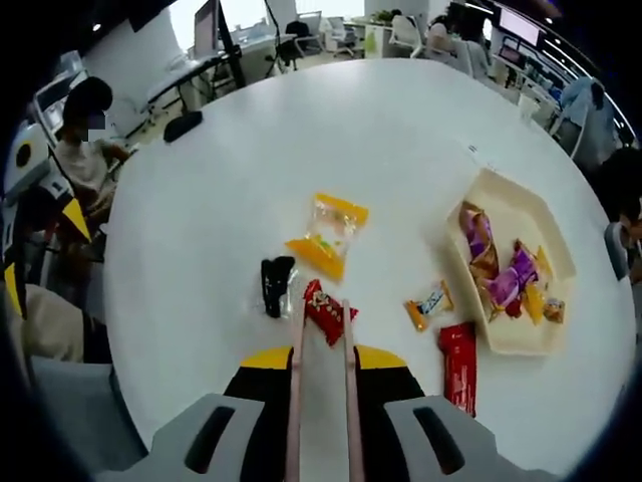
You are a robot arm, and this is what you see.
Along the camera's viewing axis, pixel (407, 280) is 16.8cm out.
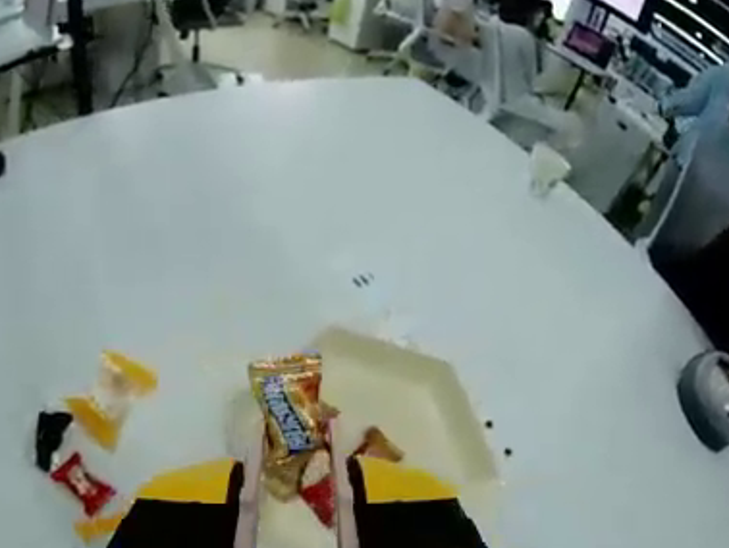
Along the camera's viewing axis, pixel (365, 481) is 9.2cm out.
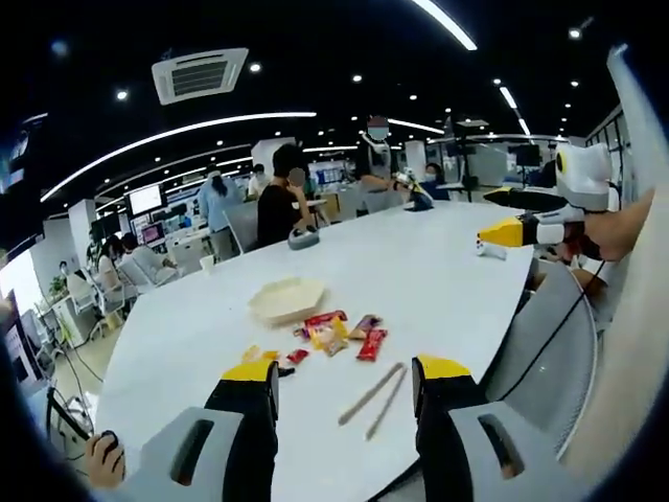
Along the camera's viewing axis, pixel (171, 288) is 83.0cm out.
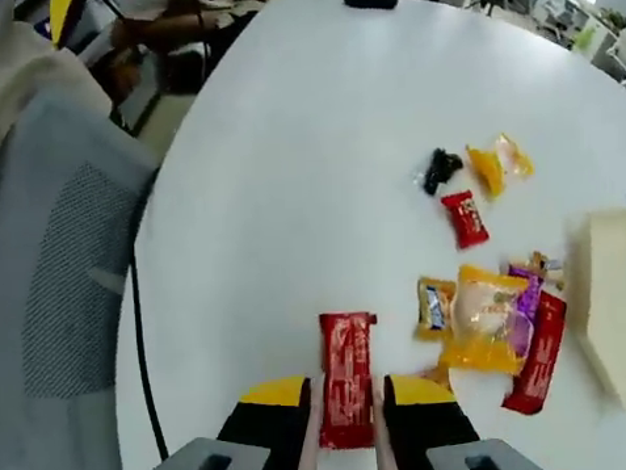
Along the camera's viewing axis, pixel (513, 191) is 20.3cm out.
